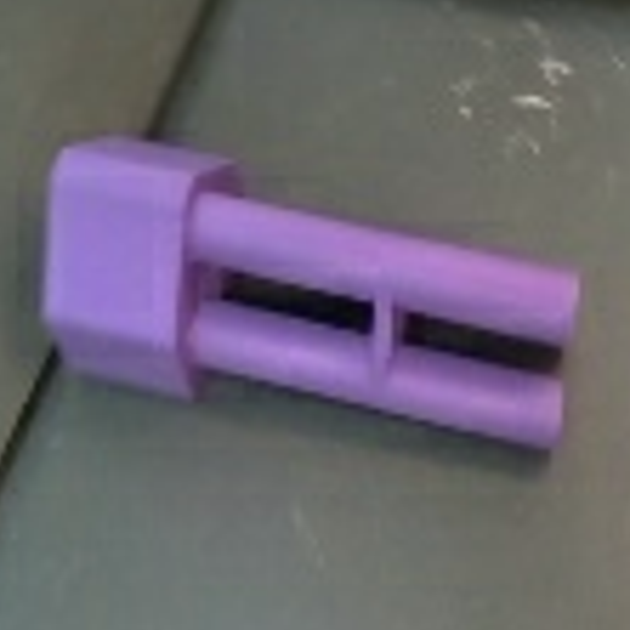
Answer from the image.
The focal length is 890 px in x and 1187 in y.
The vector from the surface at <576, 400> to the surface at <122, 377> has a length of 0.137 metres.
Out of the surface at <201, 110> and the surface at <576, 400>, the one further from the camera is the surface at <201, 110>.
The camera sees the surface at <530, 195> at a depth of 0.295 metres.
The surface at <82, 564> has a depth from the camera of 0.269 metres.
